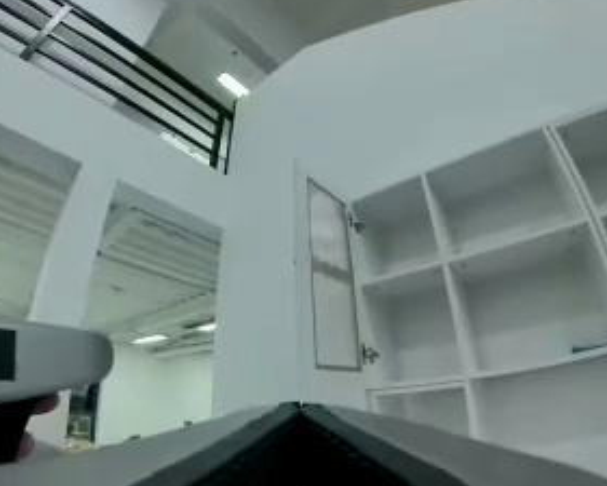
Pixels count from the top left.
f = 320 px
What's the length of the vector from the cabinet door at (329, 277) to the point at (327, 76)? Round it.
6 feet.
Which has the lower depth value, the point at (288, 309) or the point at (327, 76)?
The point at (288, 309).
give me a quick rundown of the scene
The camera is looking up inside a tall white room with a built-in shelf unit on the right, one of its framed doors standing open. On the left there are openings through to another lit room, with a railing above them. Parts of the gripper show along the bottom edge.
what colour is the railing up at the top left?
Black
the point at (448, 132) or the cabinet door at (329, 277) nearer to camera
The cabinet door at (329, 277).
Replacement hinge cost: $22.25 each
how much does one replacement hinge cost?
One replacement hinge costs $22.25.
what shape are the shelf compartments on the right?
Rectangular
